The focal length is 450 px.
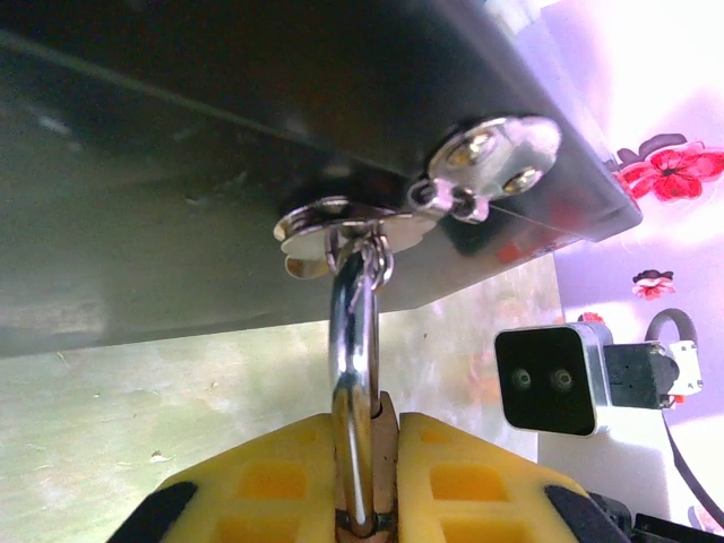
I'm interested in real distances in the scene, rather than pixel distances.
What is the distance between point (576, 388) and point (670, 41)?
590mm

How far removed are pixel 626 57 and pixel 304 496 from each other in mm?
699

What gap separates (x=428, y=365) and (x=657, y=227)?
0.453 meters

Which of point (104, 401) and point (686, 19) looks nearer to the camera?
point (104, 401)

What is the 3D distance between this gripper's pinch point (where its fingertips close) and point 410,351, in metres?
0.154

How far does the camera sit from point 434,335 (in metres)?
0.272

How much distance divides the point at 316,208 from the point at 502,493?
0.167ft

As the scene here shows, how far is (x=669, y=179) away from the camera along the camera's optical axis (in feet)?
1.787

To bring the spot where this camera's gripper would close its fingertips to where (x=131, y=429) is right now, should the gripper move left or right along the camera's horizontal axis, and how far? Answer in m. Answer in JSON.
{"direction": "left", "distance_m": 0.065}

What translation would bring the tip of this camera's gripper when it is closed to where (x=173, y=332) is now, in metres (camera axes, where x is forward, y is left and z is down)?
(0.026, 0.053, -0.013)

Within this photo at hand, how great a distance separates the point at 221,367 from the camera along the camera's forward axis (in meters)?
0.149

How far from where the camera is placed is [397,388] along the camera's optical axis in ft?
0.756

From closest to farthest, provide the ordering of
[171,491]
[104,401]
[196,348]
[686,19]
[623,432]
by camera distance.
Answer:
[171,491]
[104,401]
[196,348]
[623,432]
[686,19]

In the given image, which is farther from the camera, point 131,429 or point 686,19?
point 686,19

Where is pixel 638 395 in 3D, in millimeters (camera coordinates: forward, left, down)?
(158, -99, 44)

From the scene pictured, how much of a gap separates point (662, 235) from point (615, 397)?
48.2cm

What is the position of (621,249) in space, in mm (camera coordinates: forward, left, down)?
(572, -336, -28)

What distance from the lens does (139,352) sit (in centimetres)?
12.8

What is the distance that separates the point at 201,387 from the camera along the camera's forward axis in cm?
14.2

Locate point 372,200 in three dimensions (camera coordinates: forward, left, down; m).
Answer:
(0.071, -0.002, -0.011)

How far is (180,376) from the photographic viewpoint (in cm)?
13.7

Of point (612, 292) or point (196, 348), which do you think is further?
point (612, 292)

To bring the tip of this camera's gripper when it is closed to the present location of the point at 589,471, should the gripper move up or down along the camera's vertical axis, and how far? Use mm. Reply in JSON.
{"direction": "down", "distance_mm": 48}

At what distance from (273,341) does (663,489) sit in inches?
5.91

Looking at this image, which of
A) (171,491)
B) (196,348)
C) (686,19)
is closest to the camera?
(171,491)

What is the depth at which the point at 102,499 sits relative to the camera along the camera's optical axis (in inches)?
4.50

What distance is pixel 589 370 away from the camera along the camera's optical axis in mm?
162
